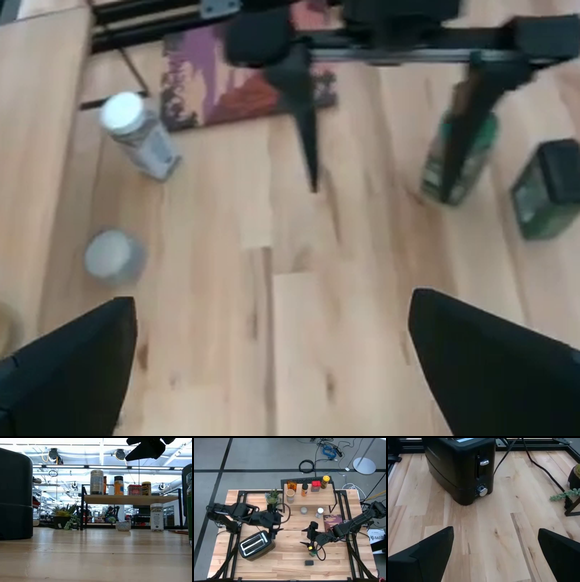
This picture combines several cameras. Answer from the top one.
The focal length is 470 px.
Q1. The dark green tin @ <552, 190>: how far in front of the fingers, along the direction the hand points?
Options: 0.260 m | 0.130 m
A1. 0.260 m

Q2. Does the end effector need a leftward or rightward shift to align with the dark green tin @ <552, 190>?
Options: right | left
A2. right

